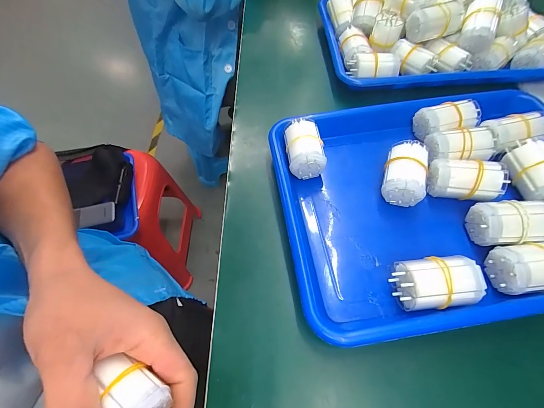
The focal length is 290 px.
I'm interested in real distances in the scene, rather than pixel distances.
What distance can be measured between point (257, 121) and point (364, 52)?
61.3cm

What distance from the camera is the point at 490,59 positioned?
0.384m

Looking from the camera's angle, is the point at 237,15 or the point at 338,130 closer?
the point at 338,130

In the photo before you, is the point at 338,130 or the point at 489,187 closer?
the point at 489,187

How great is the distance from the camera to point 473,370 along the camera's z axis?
0.225 m

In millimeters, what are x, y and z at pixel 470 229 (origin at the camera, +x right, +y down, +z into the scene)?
(189, 24, 275)

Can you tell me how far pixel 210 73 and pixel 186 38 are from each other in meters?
0.103

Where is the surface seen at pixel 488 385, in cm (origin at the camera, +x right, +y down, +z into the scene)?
(16.6, 13.8, 22.0)

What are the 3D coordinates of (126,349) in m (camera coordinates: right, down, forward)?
(-0.095, 0.094, 0.188)

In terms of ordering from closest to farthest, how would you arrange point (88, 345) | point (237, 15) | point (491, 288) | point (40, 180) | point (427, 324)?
point (88, 345) < point (427, 324) < point (491, 288) < point (40, 180) < point (237, 15)

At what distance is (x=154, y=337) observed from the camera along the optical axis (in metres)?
0.192

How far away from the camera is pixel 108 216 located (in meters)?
0.637

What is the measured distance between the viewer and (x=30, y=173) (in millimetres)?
295

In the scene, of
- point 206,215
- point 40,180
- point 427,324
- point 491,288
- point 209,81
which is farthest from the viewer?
point 206,215

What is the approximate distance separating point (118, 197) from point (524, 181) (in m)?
0.743

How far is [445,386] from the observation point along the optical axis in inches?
8.66

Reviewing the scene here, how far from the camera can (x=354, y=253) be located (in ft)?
0.900

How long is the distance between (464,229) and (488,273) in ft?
0.147

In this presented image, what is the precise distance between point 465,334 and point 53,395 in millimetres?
290

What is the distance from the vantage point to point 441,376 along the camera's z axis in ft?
0.733

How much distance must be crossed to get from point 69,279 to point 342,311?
0.693 feet

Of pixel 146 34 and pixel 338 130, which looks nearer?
pixel 338 130

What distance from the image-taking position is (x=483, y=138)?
29.9 centimetres
